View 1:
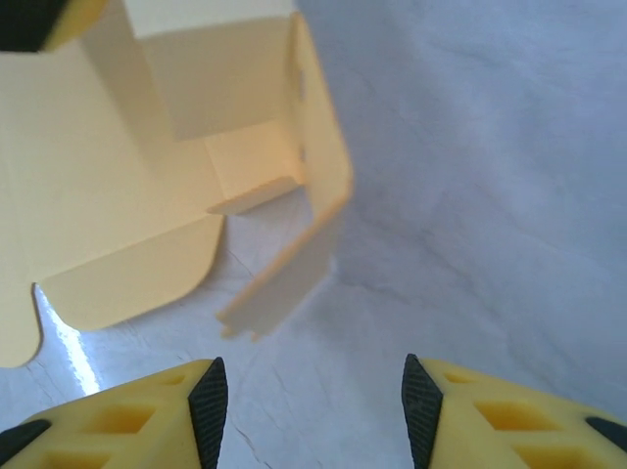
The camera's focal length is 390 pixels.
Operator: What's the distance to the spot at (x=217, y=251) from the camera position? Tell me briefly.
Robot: I'd estimate 189 mm.
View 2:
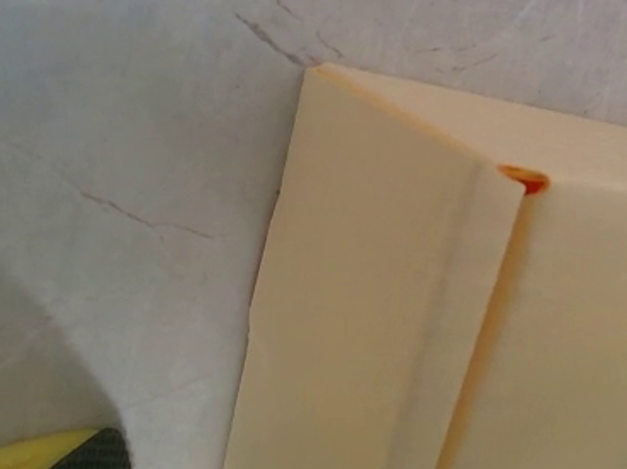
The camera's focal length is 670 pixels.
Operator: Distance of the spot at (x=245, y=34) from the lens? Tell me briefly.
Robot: Roughly 80 mm from the viewpoint.
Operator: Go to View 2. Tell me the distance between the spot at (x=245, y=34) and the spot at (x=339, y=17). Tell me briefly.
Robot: About 12 mm.
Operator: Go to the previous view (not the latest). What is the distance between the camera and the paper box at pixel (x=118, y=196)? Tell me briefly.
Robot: It's about 197 mm away.
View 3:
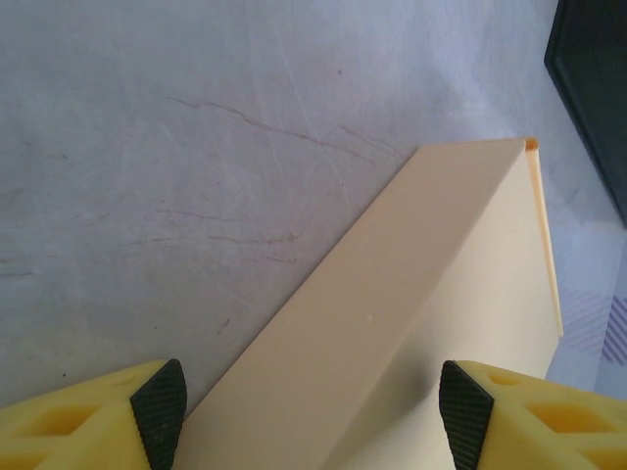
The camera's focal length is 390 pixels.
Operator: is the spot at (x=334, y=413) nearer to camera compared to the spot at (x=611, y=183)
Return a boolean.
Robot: True
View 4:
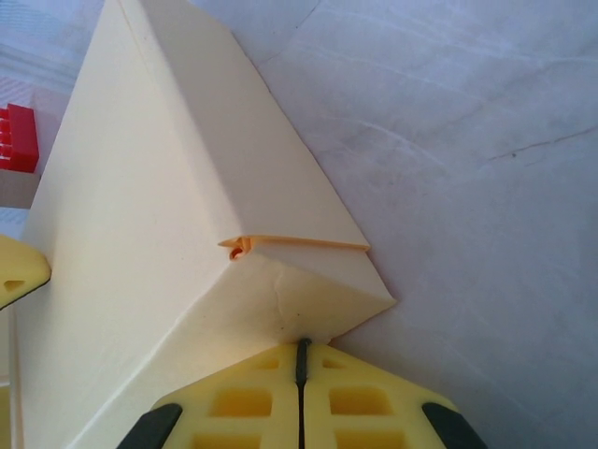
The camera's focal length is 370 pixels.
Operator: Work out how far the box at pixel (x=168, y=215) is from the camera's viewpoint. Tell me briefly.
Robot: The box at pixel (x=168, y=215) sits about 73 mm away.
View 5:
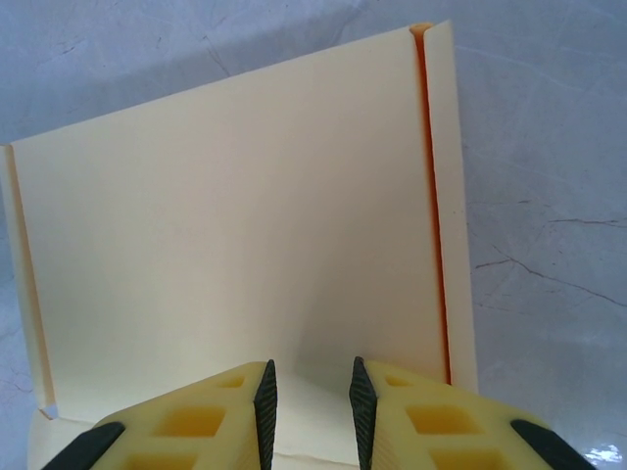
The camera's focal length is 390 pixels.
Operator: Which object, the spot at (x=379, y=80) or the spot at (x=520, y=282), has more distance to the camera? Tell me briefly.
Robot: The spot at (x=520, y=282), I'd say.
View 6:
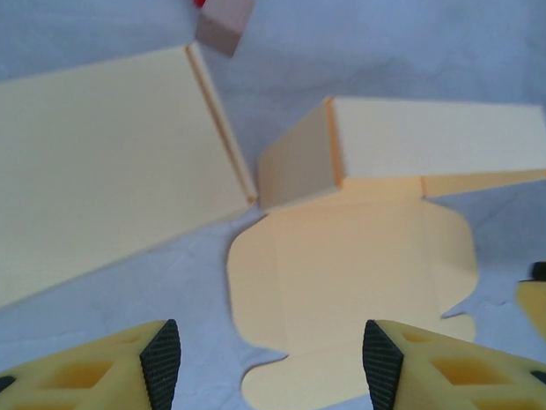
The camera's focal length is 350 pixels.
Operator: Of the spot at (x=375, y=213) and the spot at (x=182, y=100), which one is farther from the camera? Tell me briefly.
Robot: The spot at (x=375, y=213), I'd say.
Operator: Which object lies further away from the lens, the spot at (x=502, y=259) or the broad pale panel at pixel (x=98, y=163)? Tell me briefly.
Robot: The spot at (x=502, y=259).
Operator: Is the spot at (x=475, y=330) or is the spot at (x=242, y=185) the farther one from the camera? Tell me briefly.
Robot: My answer is the spot at (x=475, y=330).
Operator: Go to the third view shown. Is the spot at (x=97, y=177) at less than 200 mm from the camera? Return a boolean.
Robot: True
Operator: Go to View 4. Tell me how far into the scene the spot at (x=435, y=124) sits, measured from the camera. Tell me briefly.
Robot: It's about 80 mm away.
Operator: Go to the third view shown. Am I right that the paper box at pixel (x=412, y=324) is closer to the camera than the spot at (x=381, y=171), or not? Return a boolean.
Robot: True
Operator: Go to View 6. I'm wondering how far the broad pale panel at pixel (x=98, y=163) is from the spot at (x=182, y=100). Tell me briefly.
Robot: approx 58 mm
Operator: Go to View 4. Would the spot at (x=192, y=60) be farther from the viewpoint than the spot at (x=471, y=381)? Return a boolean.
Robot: True
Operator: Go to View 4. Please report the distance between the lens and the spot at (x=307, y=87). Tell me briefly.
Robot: Around 107 mm.
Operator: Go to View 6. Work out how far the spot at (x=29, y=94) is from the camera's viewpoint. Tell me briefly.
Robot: That's 171 mm.
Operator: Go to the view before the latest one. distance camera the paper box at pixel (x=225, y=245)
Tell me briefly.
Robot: It's roughly 103 mm from the lens.
